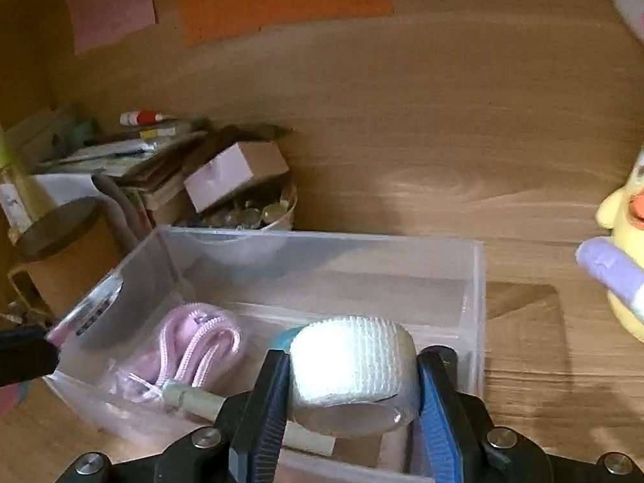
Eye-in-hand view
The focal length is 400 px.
- Looking at the picture, what's the actual width of the white gauze roll? Roughly is fine.
- 4 centimeters
- What's the camera's distance to the white gauze roll? Roughly is fine.
- 10 centimeters
